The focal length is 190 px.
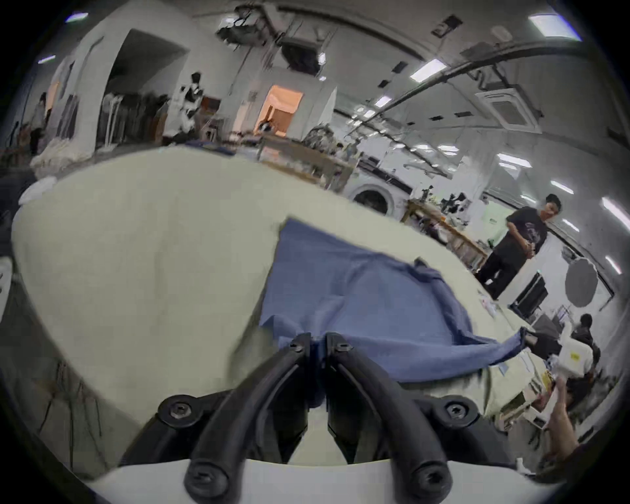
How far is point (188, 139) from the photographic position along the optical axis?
2460 mm

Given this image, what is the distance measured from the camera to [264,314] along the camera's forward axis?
24.1 centimetres

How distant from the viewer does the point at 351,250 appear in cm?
48.6

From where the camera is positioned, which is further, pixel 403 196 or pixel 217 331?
pixel 403 196

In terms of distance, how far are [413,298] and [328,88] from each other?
688.3cm

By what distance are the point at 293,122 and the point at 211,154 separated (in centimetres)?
584.5

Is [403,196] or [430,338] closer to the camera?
[430,338]

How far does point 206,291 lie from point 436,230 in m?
4.898

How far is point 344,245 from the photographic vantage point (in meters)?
0.494

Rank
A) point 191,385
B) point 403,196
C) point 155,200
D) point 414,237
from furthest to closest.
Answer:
point 403,196
point 414,237
point 155,200
point 191,385

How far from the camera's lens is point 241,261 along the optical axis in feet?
1.012

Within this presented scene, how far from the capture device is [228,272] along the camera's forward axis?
0.908 feet

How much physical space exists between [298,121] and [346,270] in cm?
648.3

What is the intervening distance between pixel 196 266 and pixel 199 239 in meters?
0.071

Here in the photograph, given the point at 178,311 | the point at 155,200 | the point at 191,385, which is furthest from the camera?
the point at 155,200

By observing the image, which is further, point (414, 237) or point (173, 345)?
point (414, 237)

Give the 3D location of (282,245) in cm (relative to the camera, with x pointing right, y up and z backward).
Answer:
(-6.8, 1.5, -38.3)

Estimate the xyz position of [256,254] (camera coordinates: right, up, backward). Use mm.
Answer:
(-110, -4, -339)

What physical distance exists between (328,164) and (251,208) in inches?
52.71

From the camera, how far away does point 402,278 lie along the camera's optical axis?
504 millimetres

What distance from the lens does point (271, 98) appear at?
475.4 cm

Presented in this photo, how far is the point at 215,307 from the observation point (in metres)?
0.220

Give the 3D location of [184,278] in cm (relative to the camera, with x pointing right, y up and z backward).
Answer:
(-19.0, -3.8, -22.8)
